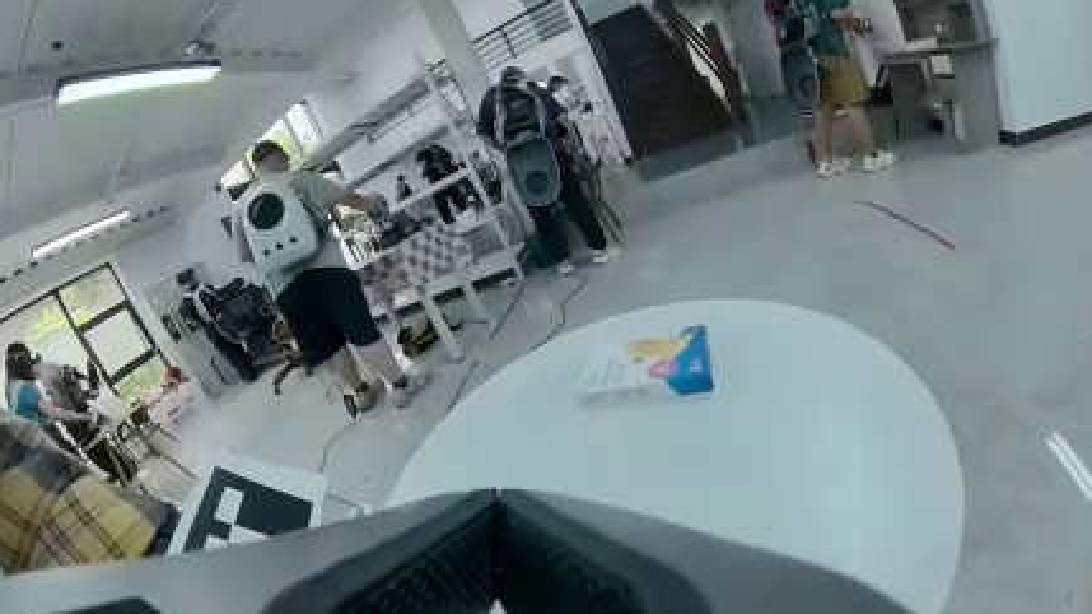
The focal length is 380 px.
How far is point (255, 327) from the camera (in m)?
3.405
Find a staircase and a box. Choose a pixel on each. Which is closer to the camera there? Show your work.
Staircase: pixel (668, 103), depth ≈ 464.5 cm
Box: pixel (645, 365), depth ≈ 37.4 cm
Compare the depths: 37.4 < 464.5
Answer: box
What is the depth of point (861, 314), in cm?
109.7
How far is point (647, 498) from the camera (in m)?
0.268
